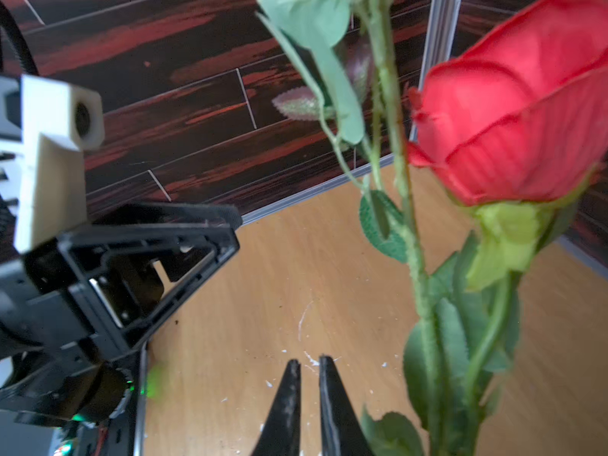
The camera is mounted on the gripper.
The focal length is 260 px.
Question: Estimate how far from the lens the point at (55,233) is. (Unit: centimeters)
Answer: 13.8 centimeters

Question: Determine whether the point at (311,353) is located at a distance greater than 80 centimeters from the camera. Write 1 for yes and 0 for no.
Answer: 0

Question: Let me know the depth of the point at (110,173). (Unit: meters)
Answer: 0.487 meters

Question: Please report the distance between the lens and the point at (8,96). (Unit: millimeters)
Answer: 119 millimeters

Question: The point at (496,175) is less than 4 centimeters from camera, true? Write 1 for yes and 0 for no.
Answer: 0

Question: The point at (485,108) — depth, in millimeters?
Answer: 79 millimeters

